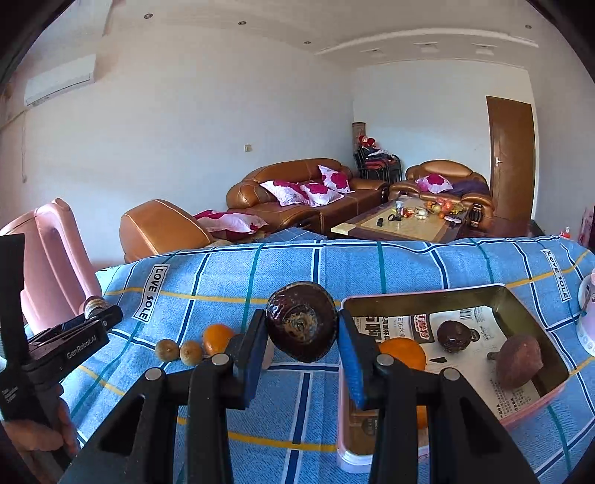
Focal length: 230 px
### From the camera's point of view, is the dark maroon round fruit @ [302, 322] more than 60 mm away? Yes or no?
yes

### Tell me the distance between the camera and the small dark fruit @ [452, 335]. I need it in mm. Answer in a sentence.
Measured from the camera, the small dark fruit @ [452, 335] is 169 mm away.

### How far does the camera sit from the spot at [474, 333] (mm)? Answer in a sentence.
The spot at [474, 333] lies at roughly 187 mm from the camera.

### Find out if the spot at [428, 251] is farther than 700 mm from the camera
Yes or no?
no

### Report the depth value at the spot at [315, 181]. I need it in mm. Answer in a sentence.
The spot at [315, 181] has a depth from the camera of 2820 mm.

